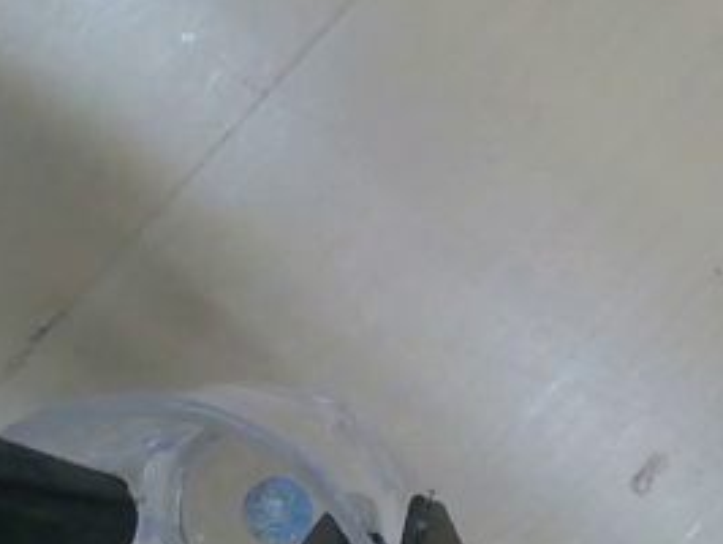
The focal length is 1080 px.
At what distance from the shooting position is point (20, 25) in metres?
0.27

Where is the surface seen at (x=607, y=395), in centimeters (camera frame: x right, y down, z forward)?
(6.5, 3.2, 27.8)

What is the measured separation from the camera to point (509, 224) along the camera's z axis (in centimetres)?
27.5

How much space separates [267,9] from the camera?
271 mm

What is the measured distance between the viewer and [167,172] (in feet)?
0.88

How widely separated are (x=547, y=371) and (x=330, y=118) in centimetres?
8.4

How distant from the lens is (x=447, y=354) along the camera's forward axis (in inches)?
10.81

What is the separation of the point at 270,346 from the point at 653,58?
12.2 centimetres

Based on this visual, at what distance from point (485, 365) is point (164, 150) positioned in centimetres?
9.6

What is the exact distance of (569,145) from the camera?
0.28 m

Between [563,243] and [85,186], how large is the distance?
12.0 centimetres

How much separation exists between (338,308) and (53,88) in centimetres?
8.6

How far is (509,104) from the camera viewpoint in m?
0.28

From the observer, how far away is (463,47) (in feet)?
0.90

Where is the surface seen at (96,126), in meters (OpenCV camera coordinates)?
(-0.063, -0.034, 0.268)

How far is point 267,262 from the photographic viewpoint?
271mm

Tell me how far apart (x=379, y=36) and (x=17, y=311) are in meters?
0.11

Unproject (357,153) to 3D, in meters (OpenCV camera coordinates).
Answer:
(-0.001, -0.029, 0.272)
